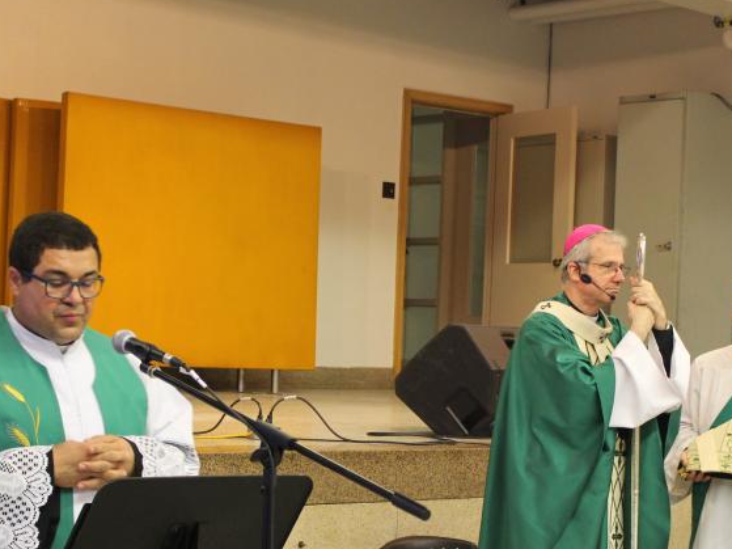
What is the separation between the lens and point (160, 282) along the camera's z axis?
28.2 feet

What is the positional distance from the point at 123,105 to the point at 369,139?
221 centimetres

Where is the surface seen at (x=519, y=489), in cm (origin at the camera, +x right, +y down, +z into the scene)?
(46, 64, 436)

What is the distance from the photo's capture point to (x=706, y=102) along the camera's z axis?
9477mm

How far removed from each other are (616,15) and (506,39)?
831 millimetres

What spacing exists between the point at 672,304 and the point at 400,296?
199 centimetres

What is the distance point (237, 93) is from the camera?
9491 millimetres

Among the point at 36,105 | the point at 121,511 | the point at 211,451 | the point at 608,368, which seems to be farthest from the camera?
the point at 36,105

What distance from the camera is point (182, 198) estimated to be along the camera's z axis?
28.4ft

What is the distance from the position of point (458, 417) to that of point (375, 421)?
0.97 m

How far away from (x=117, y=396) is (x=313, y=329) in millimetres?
6235

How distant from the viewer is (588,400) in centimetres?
429

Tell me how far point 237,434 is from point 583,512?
188 cm

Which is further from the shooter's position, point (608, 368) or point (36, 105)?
point (36, 105)

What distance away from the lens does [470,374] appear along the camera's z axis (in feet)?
20.4

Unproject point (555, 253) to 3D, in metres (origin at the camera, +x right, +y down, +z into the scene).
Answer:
(1.34, -0.15, 10.32)

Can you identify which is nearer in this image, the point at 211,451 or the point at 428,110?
the point at 211,451

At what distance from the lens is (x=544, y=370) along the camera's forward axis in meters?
4.34

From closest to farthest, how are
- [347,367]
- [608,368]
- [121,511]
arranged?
[121,511] → [608,368] → [347,367]

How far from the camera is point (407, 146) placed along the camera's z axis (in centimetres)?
1037

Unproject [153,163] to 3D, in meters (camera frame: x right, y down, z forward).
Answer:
(-1.23, -0.65, 8.55)

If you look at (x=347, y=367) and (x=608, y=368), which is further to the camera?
(x=347, y=367)

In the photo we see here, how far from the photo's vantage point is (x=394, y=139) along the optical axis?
10.3 metres
